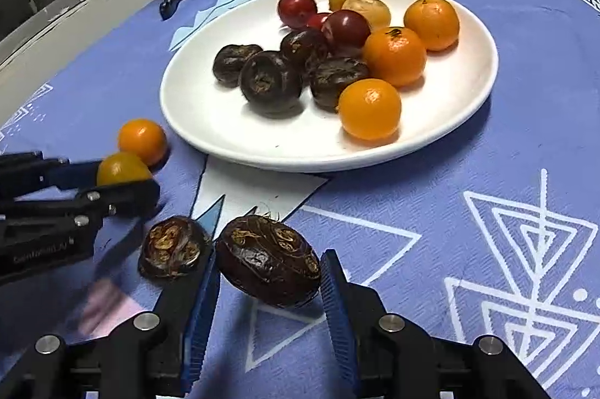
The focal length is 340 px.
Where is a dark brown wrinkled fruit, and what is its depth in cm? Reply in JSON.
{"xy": [263, 256], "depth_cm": 10.9}
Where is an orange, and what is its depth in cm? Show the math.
Pixel: (371, 107)
Endpoints: (369, 78), (369, 140)
Size in the image = 140 − 78 = 62 px
Actual size ≈ 3.4 cm
Distance from the camera = focal length × actual size ÷ size in the image = 340 × 3.4 ÷ 62 = 18.6 cm
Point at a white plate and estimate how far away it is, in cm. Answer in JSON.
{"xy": [208, 115], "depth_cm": 24.5}
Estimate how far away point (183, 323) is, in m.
0.077
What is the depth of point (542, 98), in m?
0.181
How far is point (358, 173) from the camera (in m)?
0.187
